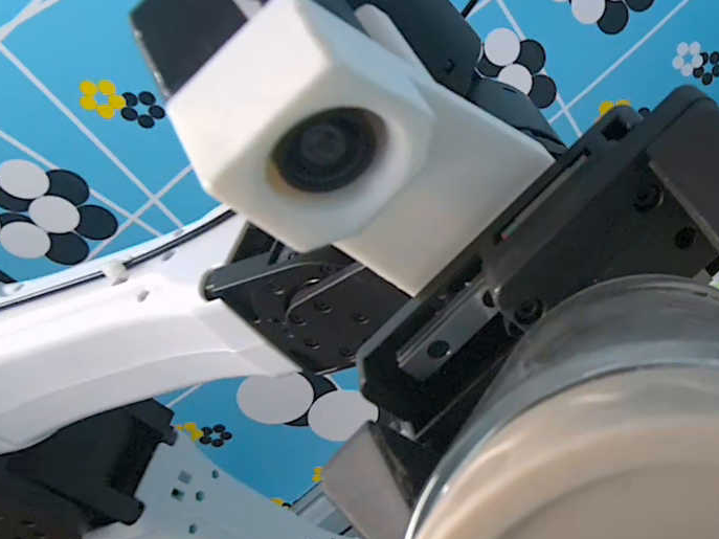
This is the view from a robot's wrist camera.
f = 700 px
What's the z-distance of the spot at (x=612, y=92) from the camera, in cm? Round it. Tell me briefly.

I'd say 74 cm.

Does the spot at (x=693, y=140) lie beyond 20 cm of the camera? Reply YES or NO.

NO

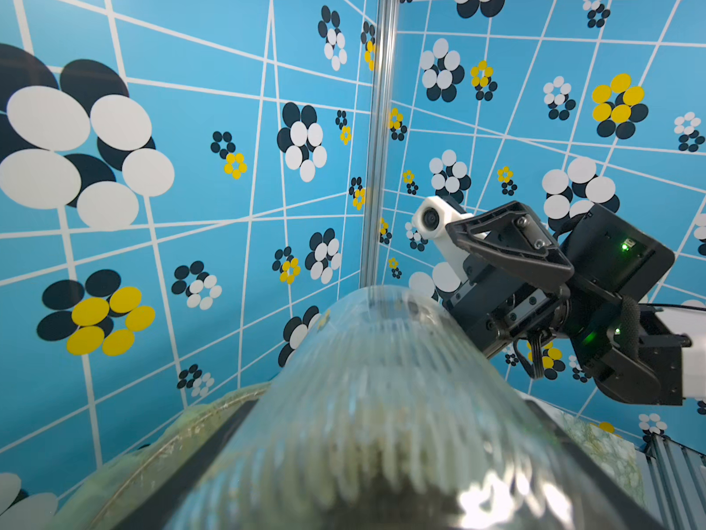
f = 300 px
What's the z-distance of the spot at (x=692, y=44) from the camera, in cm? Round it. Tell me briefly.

I'd say 38 cm.

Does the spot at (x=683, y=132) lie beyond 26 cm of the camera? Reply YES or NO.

YES

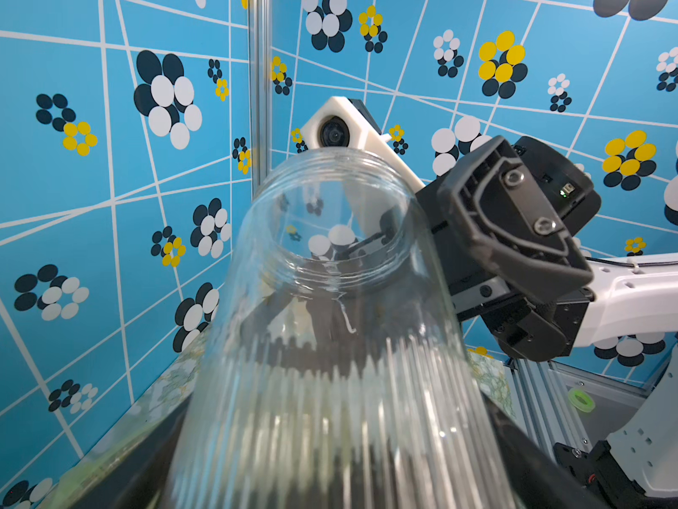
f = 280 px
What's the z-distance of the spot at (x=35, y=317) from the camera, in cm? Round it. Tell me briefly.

I'd say 34 cm.

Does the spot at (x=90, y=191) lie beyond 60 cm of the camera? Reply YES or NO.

NO

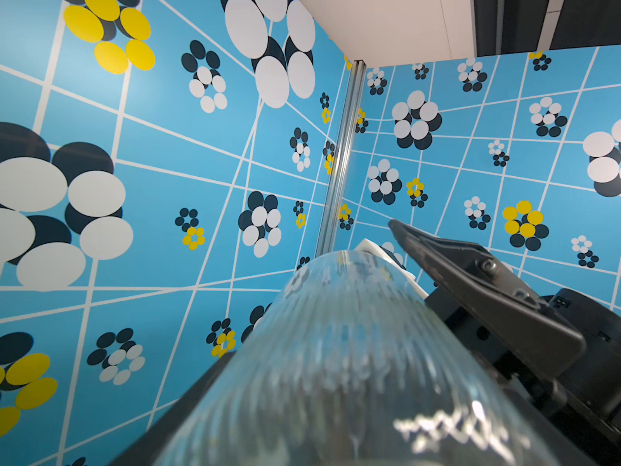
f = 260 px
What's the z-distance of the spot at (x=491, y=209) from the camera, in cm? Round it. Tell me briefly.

I'd say 54 cm.

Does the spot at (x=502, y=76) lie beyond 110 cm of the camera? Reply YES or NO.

NO

